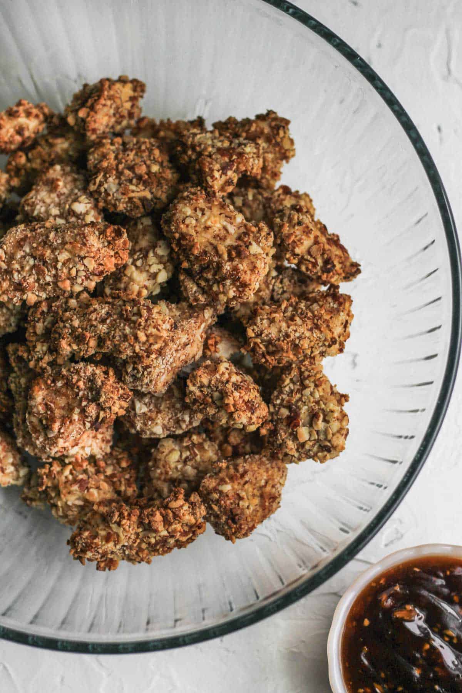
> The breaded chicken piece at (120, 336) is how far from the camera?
32.5cm.
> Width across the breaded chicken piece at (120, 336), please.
2.9cm.
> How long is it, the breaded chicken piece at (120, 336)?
6.5cm.
